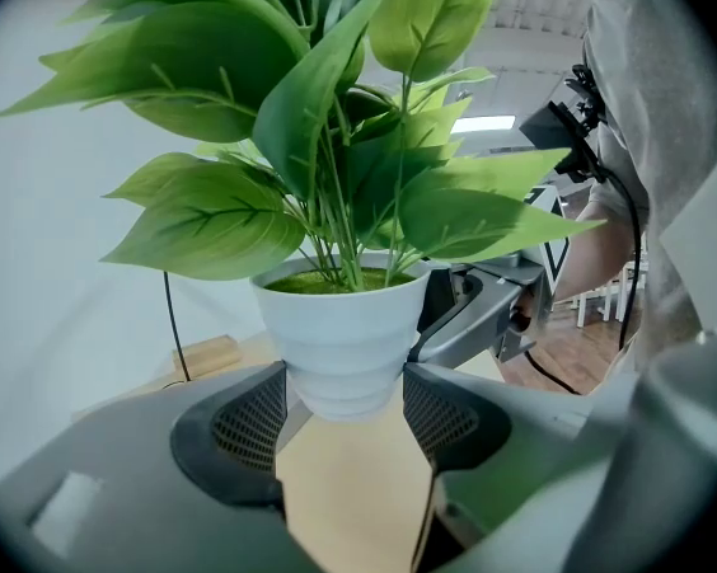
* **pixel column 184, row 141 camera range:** 44.0 centimeters
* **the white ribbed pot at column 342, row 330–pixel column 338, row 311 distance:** 0.8 centimeters
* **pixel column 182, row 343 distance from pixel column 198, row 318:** 10.8 centimeters
